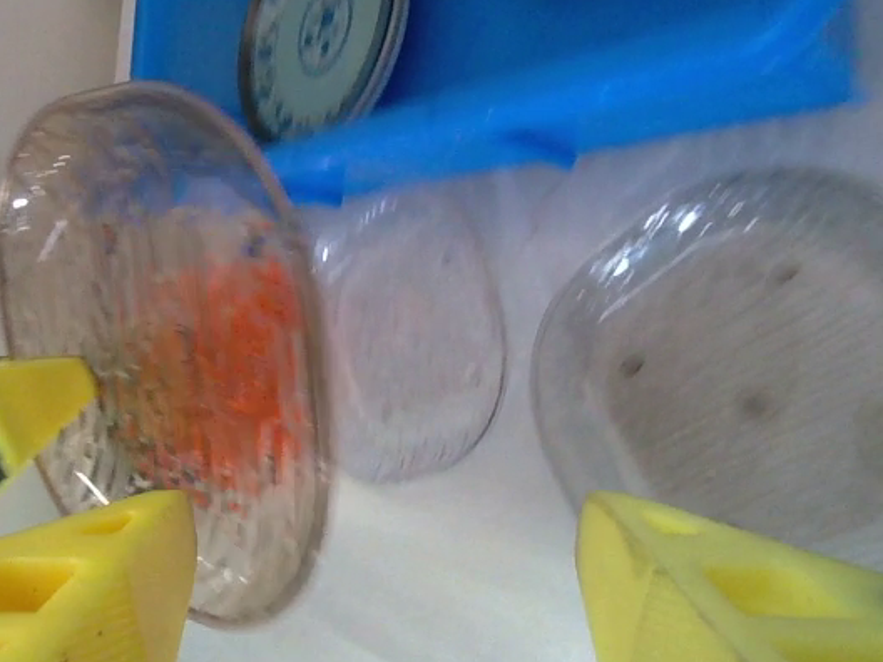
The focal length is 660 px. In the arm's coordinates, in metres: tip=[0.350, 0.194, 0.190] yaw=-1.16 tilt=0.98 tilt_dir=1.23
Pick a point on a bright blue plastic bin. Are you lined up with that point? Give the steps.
Bright blue plastic bin: pixel (718, 25)
Where the gripper would land if lowered vertically: (783, 445)
Gap right in the image ≈ 0.023 m, ignoring height (the point only appears left of the landing spot because of the viewpoint)
Gap up in the image ≈ 0.098 m
Image right, in the arm's axes = (cos(yaw), sin(yaw)) = (cos(-1.16), sin(-1.16)) = (0.399, -0.917)
Image up, in the arm's axes = (-sin(yaw), cos(yaw)) = (0.917, 0.399)
Move = gap right * image right + gap up * image up = 0.023 * (0.399, -0.917) + 0.098 * (0.917, 0.399) = (0.099, 0.018) m
New position = tip + move = (0.350, 0.194) + (0.099, 0.018) = (0.449, 0.212) m
Length of the move = sqrt(0.099^2 + 0.018^2) = 0.101 m
Lined up (within 0.02 m)? 0.101 >= 0.02, so no
